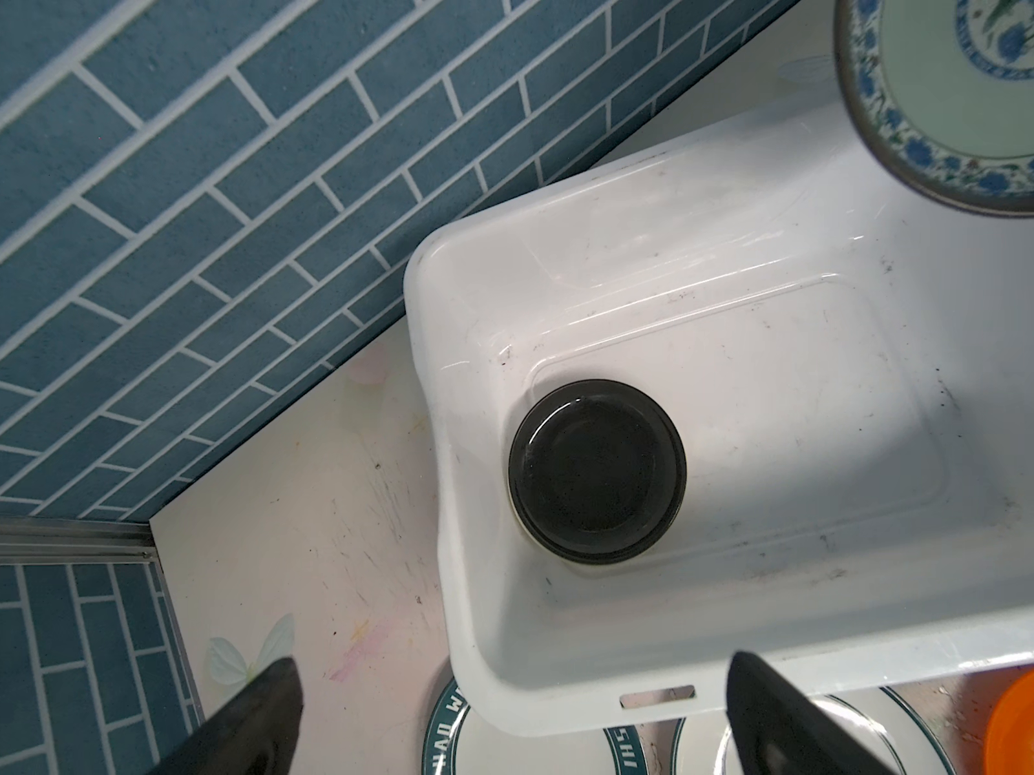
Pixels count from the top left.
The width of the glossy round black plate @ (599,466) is 0.149 m.
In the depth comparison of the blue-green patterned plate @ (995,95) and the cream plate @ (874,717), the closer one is the blue-green patterned plate.
